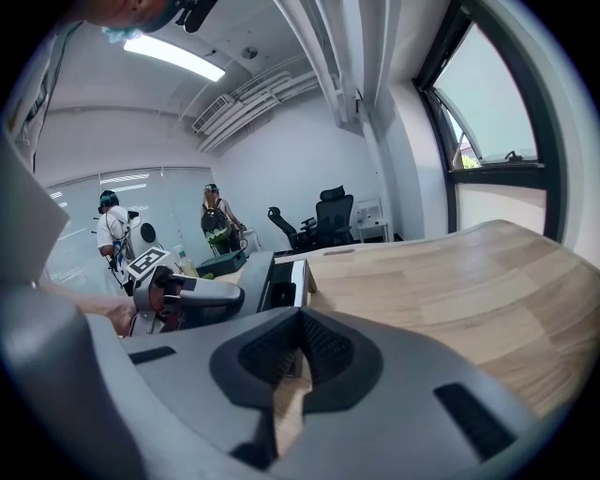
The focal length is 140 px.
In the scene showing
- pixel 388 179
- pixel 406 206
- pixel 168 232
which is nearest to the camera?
pixel 406 206

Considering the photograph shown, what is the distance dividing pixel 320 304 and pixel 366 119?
1.967m

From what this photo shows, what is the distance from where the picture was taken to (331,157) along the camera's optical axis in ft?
6.482

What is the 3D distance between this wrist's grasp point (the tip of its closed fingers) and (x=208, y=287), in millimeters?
113

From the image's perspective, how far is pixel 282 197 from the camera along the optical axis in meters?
2.474

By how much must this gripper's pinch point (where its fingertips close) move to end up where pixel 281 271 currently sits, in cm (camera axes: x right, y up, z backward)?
(-2.4, -0.6, -13.9)

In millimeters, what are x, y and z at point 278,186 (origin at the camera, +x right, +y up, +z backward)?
(-363, 931, -2430)

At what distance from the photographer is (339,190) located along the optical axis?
1.585 m

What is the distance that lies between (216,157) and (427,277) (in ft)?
12.611

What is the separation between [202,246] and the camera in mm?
2377

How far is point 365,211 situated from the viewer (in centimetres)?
178.0

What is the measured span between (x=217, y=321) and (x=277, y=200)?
8.259 feet

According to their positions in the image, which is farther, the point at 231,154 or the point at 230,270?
the point at 231,154

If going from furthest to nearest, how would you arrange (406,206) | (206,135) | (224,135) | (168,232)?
1. (206,135)
2. (224,135)
3. (168,232)
4. (406,206)

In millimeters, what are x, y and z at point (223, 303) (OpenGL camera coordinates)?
(-91, -79, -150)

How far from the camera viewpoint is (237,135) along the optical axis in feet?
7.889

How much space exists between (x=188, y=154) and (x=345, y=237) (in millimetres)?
3244

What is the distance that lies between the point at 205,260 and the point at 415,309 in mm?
2977

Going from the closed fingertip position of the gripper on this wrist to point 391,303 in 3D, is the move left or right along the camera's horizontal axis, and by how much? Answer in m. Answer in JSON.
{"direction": "right", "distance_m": 0.166}

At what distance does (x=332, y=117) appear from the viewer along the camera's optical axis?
1761 mm

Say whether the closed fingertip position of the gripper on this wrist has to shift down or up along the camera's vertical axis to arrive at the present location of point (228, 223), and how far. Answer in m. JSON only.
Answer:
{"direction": "up", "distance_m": 0.226}

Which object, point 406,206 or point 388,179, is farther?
point 388,179

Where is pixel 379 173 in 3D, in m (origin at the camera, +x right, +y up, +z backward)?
(0.948, 0.761, -1.461)

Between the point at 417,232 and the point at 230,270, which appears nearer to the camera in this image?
the point at 230,270

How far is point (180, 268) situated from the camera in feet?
1.627

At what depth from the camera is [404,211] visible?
4.711 feet

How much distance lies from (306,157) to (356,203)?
1.097m
